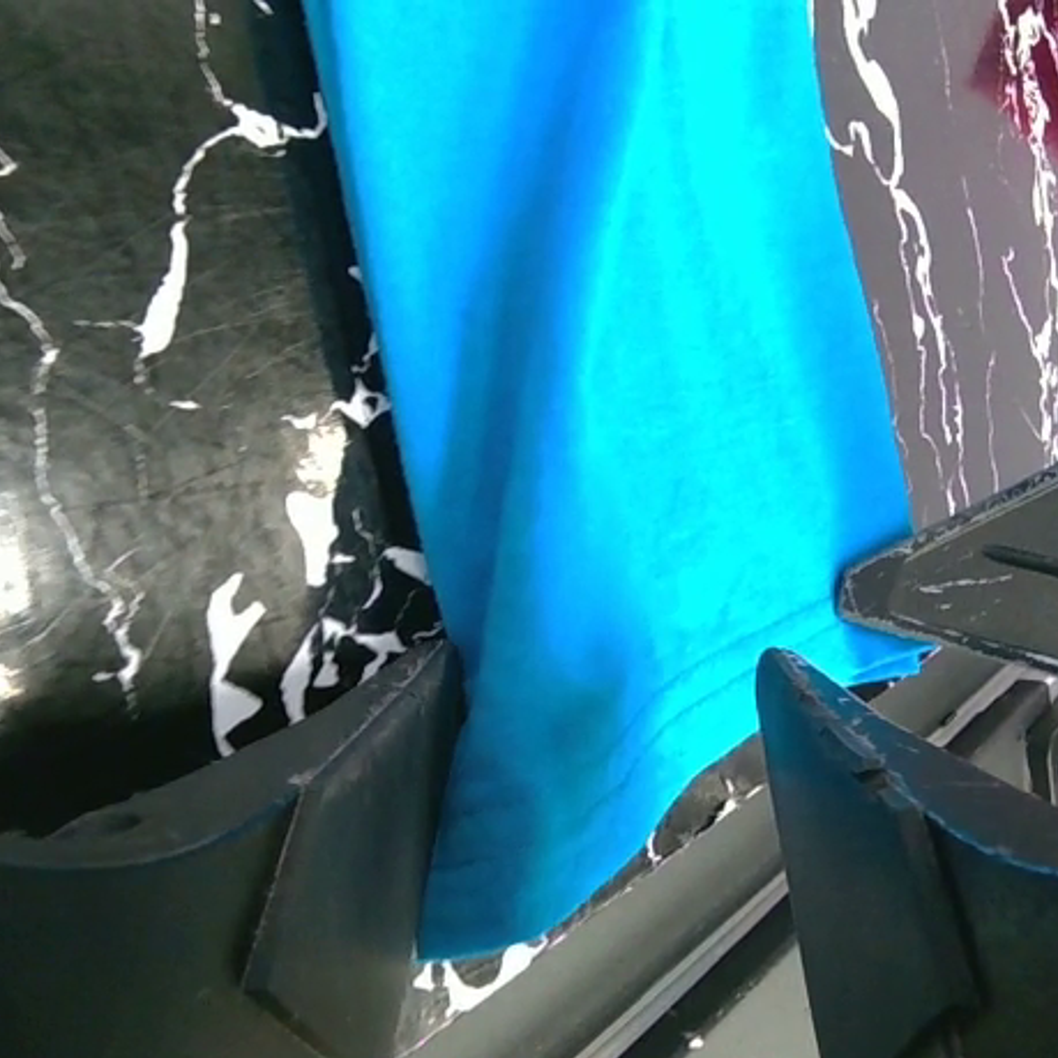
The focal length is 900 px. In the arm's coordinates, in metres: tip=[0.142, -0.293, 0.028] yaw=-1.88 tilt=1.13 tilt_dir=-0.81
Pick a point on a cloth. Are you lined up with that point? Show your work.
Cloth: pixel (632, 363)
Where the gripper would land if lowered vertically: (580, 676)
Gap right in the picture ≈ 0.019 m
Gap up in the picture ≈ 0.059 m
Picture right, in the arm's axes = (cos(yaw), sin(yaw)) = (cos(-1.88), sin(-1.88)) = (-0.304, -0.953)
Picture up, in the arm's axes = (-sin(yaw), cos(yaw)) = (0.953, -0.304)
Move = gap right * picture right + gap up * picture up = 0.019 * (-0.304, -0.953) + 0.059 * (0.953, -0.304) = (0.050, -0.036) m
New position = tip + move = (0.142, -0.293) + (0.050, -0.036) = (0.192, -0.329) m
Distance to move = sqrt(0.050^2 + (-0.036)^2) = 0.062 m
Lined up (within 0.02 m)? 0.062 >= 0.02, so no
